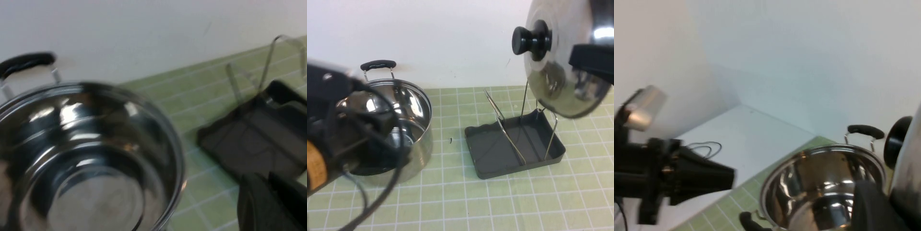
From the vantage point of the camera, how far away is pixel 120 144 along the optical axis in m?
0.439

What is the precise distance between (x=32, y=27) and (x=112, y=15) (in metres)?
0.122

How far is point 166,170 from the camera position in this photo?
1.216 ft

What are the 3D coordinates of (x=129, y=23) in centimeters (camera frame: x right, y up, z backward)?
(-4.2, 15.6, -48.3)

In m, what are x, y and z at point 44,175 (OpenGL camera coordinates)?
(-0.161, -0.085, -0.424)

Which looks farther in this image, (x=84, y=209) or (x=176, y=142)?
(x=84, y=209)

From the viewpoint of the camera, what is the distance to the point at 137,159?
1.419ft

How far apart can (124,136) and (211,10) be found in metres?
0.280

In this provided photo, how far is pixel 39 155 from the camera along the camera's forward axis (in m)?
0.421

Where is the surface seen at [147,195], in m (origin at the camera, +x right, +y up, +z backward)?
(-0.009, -0.111, -0.407)

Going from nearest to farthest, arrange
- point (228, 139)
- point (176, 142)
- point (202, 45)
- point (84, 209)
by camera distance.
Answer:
point (176, 142)
point (84, 209)
point (228, 139)
point (202, 45)

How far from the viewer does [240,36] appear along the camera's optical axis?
23.29 inches

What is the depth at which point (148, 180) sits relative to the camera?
413mm

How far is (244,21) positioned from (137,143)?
33.7 centimetres

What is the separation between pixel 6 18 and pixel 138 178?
11.53 inches

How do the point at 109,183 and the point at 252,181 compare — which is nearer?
the point at 252,181

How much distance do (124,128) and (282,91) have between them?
0.300 metres

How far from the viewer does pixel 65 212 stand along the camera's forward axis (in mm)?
402

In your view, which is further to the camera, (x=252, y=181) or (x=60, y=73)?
(x=60, y=73)

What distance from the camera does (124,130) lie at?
41.6 cm

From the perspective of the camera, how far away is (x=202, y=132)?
0.481m

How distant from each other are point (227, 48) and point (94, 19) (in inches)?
11.34

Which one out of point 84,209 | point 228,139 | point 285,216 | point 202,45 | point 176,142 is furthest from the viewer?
point 202,45
